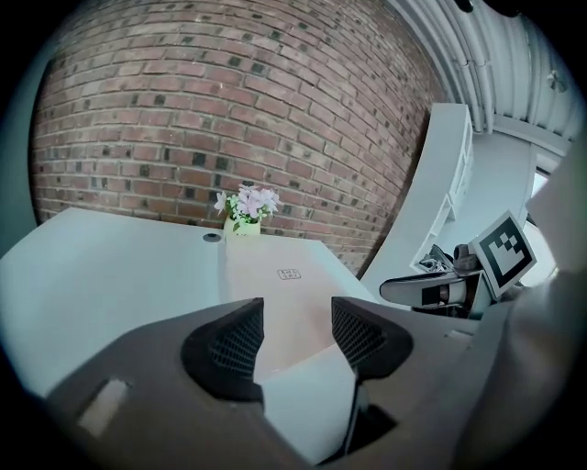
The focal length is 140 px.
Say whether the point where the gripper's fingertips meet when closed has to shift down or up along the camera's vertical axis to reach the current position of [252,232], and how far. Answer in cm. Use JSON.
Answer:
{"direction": "up", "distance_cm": 5.0}

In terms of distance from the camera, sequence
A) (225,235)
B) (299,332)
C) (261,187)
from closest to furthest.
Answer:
(299,332) < (225,235) < (261,187)

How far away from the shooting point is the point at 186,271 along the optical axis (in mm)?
268

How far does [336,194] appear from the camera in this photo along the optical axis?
2.042 feet

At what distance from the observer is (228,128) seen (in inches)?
13.86

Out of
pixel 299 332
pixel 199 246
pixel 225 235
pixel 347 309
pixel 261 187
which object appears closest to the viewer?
pixel 347 309

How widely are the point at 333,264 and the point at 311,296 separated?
27.8cm

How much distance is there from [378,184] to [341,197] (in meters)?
0.28

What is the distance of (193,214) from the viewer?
42.9 cm

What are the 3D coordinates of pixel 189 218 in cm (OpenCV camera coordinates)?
(-38.2, -4.6, 43.0)

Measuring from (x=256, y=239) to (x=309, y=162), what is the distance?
356 mm

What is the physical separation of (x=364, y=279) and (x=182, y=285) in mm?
1118

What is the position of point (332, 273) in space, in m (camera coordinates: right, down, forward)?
(0.128, 0.141, 0.451)

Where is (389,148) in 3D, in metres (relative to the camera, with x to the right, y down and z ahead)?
(0.523, -0.463, 0.611)

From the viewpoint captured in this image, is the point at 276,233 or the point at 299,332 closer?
the point at 299,332

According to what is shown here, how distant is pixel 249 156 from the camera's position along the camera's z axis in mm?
418

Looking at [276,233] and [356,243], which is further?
[356,243]

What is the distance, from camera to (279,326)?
17.5 centimetres

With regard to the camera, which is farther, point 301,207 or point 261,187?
point 301,207

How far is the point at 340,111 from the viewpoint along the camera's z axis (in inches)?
17.32

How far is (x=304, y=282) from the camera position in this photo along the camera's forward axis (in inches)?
10.90

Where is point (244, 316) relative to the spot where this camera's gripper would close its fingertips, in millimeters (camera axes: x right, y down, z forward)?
(-36, -7, -43)

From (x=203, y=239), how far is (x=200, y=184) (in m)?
0.18

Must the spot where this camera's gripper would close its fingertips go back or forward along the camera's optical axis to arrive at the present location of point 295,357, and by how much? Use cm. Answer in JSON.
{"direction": "forward", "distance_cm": 3.1}

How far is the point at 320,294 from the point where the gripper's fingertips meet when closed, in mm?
172

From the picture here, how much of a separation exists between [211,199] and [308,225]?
42.2 centimetres

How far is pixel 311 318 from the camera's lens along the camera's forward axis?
0.20 metres
